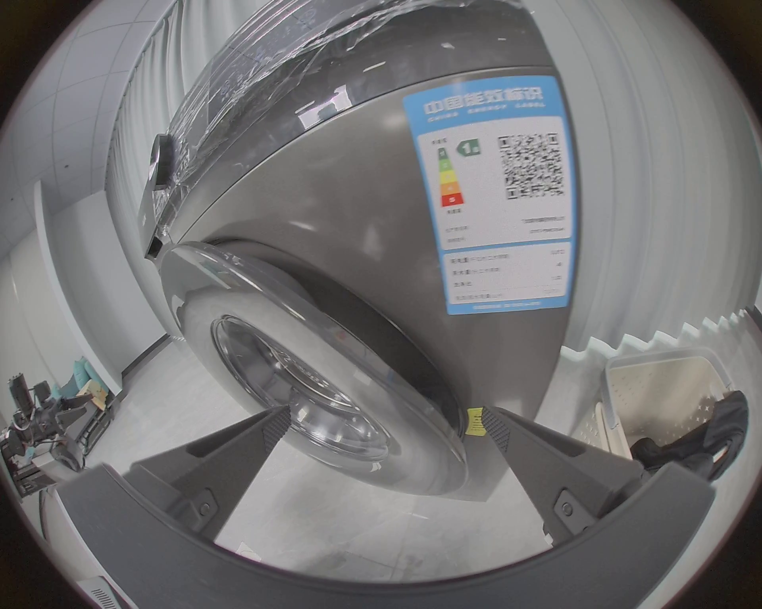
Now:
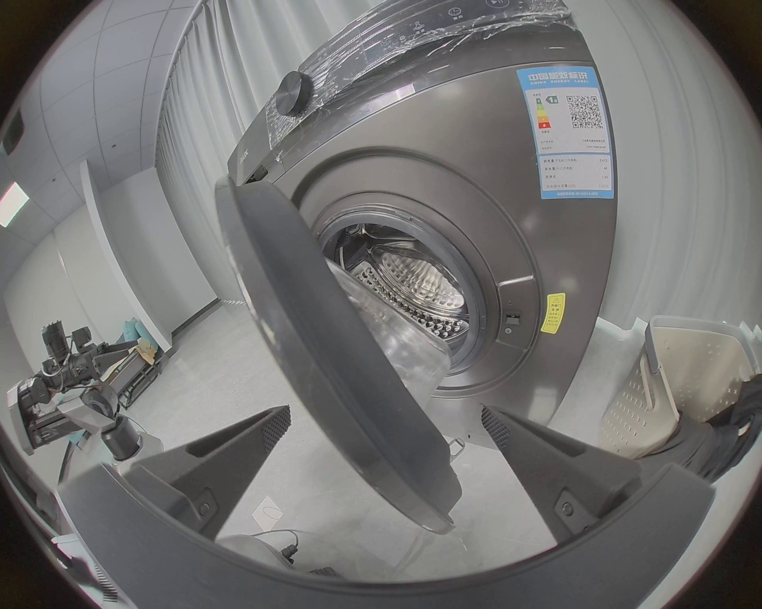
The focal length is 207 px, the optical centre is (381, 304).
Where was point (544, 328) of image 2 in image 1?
[469, 431]
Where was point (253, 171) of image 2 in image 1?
[151, 242]
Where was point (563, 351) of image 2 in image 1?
[496, 446]
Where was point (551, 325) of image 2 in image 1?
[476, 430]
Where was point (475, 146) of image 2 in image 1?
[343, 241]
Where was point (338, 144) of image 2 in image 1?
[204, 227]
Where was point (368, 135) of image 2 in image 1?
[225, 220]
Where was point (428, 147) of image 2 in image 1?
[286, 240]
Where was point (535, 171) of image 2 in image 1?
[438, 277]
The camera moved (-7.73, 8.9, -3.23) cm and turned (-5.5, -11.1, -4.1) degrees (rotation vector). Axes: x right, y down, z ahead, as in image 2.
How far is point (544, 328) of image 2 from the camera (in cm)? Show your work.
Match in image 1: (469, 431)
Lens distortion: too large to triangulate
Depth ≈ 20.1 cm
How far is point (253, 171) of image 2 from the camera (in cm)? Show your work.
Match in image 1: (151, 242)
Lens distortion: too large to triangulate
Depth ≈ 28.9 cm
